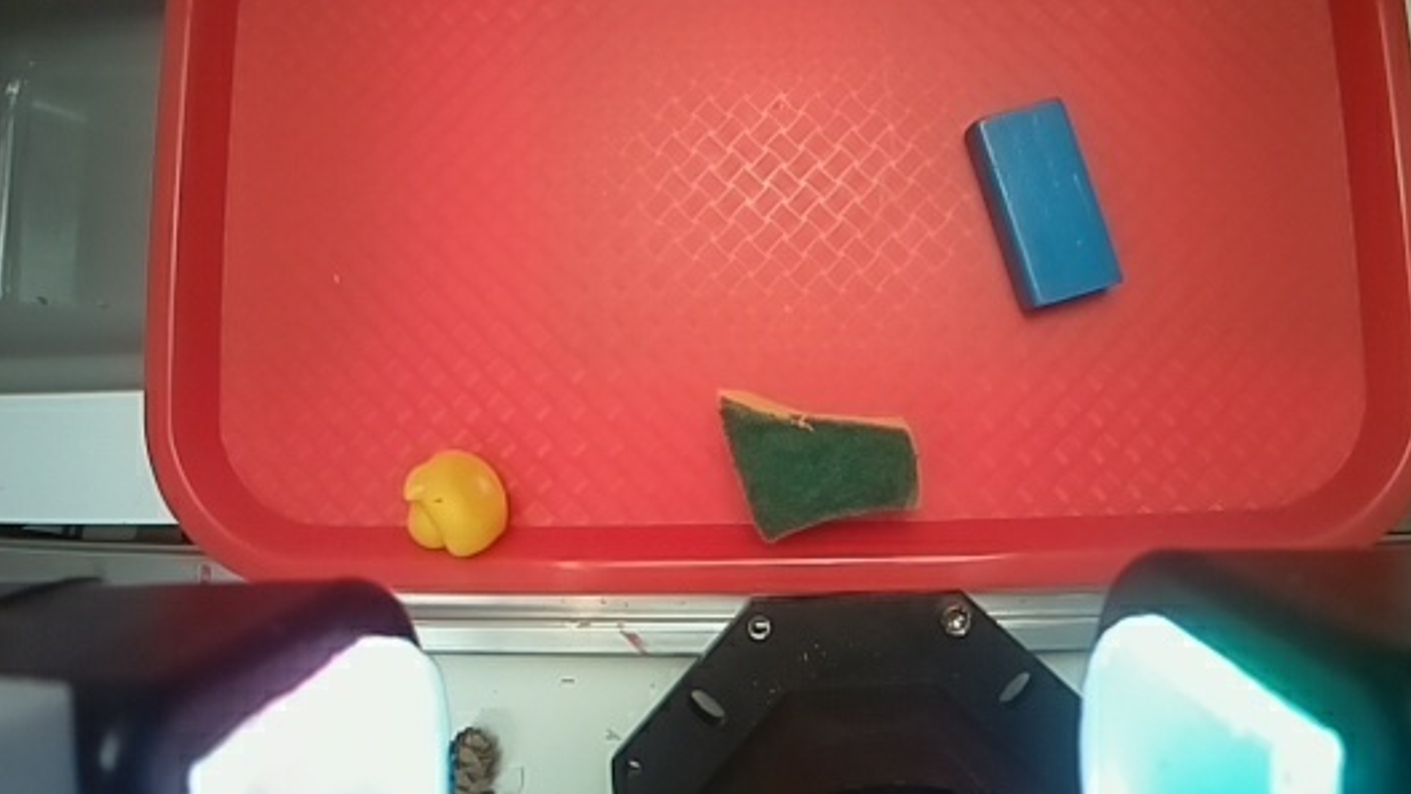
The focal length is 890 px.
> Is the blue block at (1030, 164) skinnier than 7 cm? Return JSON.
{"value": true}
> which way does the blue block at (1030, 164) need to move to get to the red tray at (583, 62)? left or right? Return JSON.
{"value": "left"}
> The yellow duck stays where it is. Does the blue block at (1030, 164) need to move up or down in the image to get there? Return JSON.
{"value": "down"}
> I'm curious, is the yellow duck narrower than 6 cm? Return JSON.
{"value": true}
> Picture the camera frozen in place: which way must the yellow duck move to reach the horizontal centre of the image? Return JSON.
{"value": "right"}
